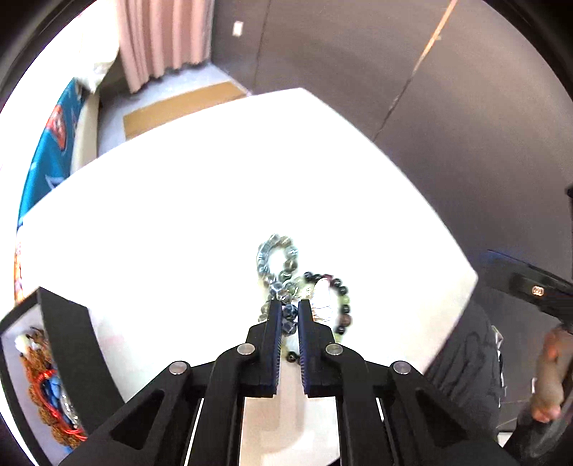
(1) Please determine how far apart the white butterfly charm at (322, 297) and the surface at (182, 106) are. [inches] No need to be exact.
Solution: 47 inches
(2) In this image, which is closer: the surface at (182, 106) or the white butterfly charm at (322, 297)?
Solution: the white butterfly charm at (322, 297)
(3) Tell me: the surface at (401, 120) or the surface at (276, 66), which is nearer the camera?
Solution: the surface at (401, 120)
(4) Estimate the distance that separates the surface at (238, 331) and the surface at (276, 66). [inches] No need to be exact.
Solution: 41 inches
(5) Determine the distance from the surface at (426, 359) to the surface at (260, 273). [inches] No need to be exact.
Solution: 6 inches
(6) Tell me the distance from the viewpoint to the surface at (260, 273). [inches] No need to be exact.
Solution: 6 inches
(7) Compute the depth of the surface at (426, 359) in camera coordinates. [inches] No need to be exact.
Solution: 6 inches
